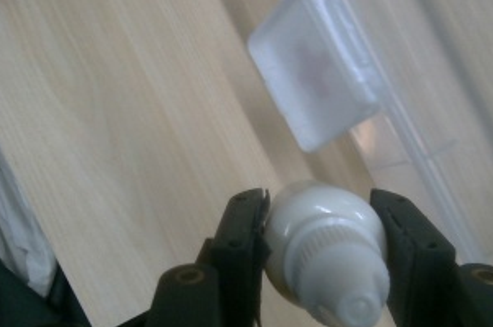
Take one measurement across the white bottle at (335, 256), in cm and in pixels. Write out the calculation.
Actual span ≈ 2.7 cm
Edge pixels: (271, 256), (384, 256)
Span in pixels = 384 − 271 = 113 px
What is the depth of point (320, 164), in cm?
24.4
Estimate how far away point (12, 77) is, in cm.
23.5
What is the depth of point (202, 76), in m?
0.239
